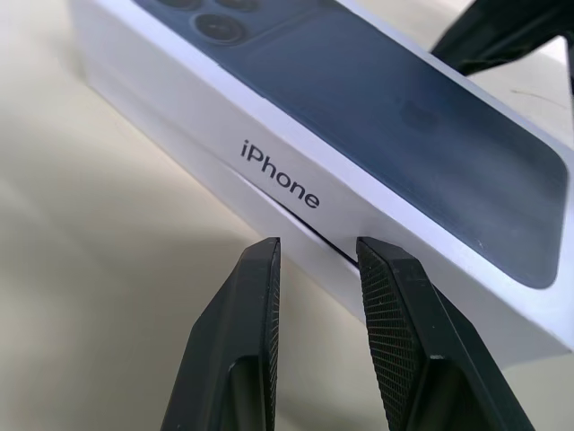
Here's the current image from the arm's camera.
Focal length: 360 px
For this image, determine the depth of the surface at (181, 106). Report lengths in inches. approx. 4.3 inches
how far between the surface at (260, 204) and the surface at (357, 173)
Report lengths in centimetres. approx. 3.6 centimetres
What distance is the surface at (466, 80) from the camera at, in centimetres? approx. 13.6 centimetres
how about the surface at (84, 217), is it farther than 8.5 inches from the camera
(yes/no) no
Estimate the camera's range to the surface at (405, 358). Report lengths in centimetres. approx. 6.3 centimetres
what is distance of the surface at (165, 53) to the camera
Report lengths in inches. approx. 3.9 inches
